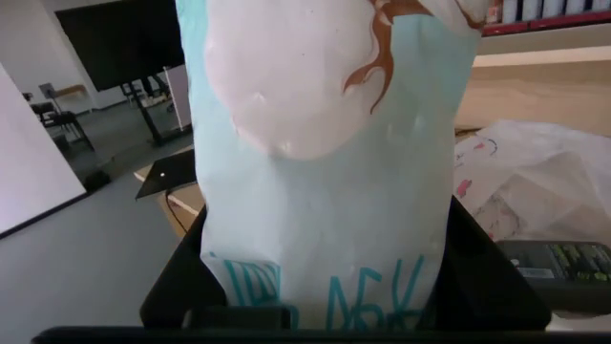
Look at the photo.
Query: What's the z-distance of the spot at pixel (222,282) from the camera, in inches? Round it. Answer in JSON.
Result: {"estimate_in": 3}
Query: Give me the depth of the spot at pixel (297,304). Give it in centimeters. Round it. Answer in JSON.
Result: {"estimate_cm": 7}
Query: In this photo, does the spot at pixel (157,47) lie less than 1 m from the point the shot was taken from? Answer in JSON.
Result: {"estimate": false}
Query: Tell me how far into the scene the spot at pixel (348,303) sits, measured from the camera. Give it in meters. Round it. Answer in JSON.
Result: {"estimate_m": 0.07}
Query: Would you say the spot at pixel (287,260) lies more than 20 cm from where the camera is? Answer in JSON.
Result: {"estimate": false}
